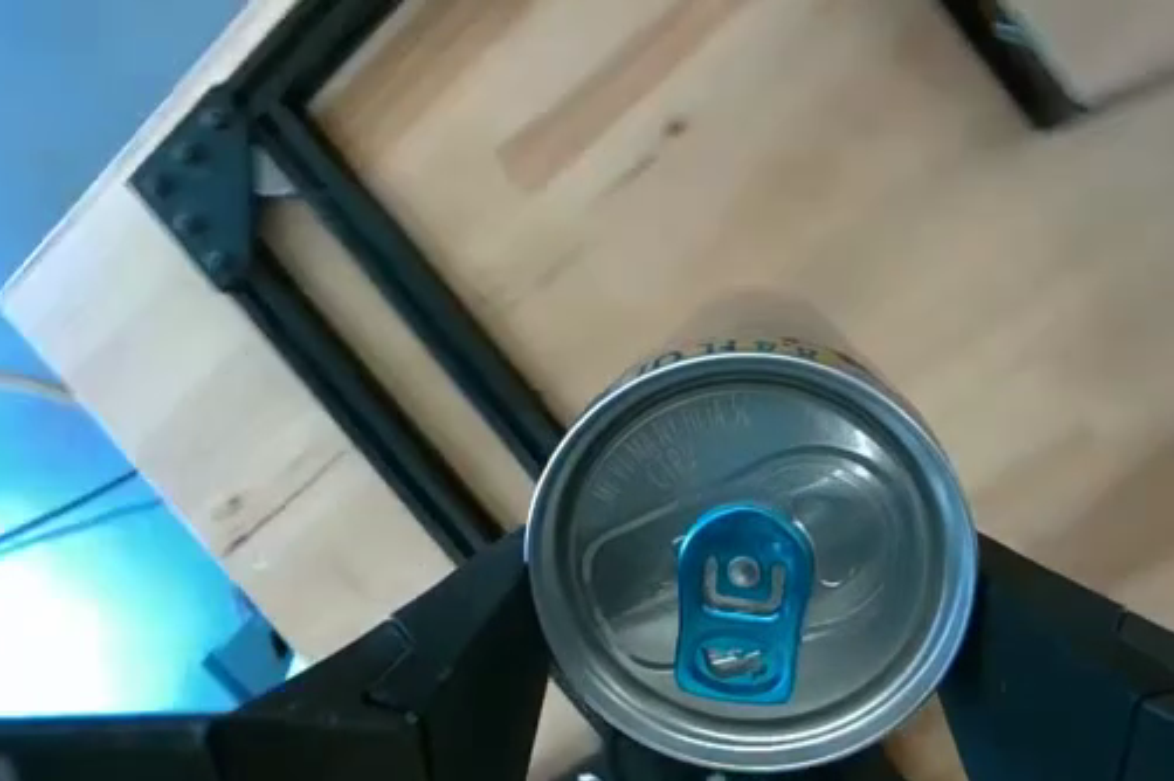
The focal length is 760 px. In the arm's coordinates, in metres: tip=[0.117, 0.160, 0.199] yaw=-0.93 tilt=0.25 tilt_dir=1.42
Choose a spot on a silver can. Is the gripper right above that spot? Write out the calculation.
Silver can: at (747, 574)
Spot straight below the gripper: (734, 559)
Error right in the picture ≈ 0.004 m
Error up in the picture ≈ 0.008 m
Picture right, in the arm's axes = (cos(yaw), sin(yaw)) = (cos(-0.93), sin(-0.93)) = (0.598, -0.802)
Picture up, in the arm's axes = (-sin(yaw), cos(yaw)) = (0.802, 0.598)
Move = error right × picture right + error up × picture up = 0.004 × (0.598, -0.802) + 0.008 × (0.802, 0.598) = (0.009, 0.002) m
Target = tip + move = (0.117, 0.160) + (0.009, 0.002) = (0.126, 0.162) m
Length of the move = √(0.009² + 0.002²) = 0.009 m
Lined up (within 0.02 m)? 0.009 < 0.02, so yes
